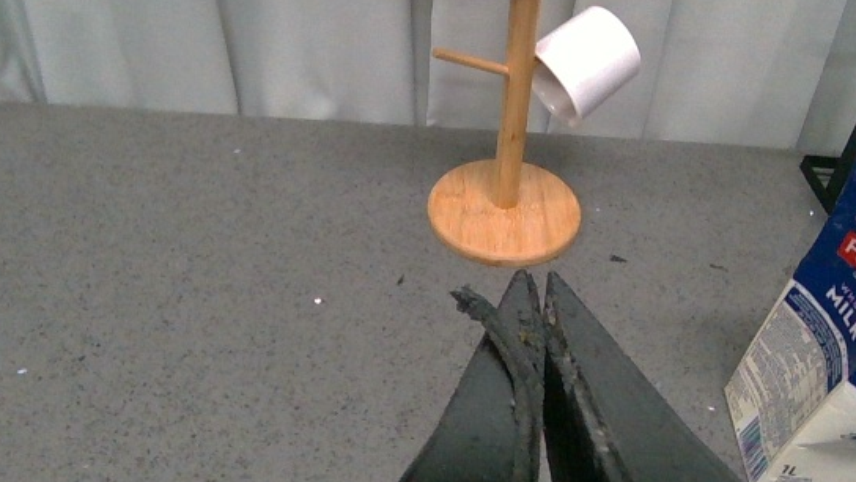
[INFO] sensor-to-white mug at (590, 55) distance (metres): 0.456
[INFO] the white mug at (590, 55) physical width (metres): 0.086
